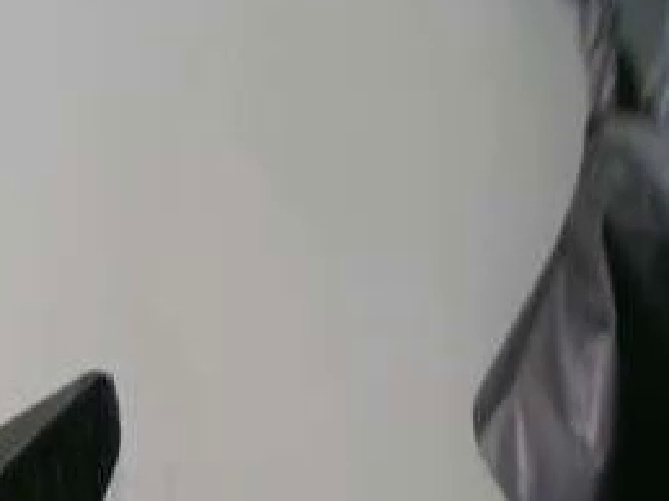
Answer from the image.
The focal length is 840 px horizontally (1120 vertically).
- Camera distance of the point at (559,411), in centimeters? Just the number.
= 21.8
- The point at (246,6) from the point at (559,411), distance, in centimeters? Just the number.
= 12.4
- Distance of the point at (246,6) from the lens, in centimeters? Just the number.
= 25.1
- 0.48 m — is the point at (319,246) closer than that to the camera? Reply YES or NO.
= YES
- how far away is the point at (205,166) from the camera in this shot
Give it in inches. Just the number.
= 11.3
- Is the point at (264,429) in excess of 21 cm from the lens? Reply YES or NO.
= YES
